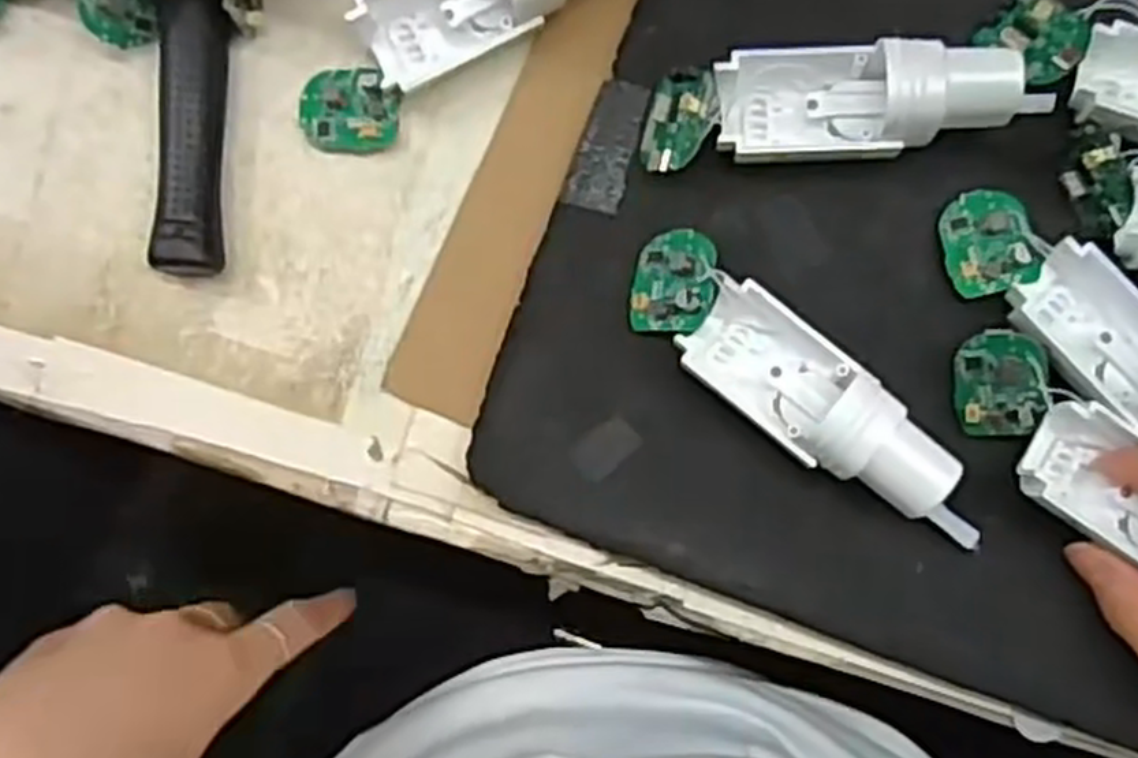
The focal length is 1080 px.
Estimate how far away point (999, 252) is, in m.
0.352
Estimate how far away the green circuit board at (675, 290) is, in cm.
35.3
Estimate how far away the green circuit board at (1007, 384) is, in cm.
34.3
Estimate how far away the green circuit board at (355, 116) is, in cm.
37.5
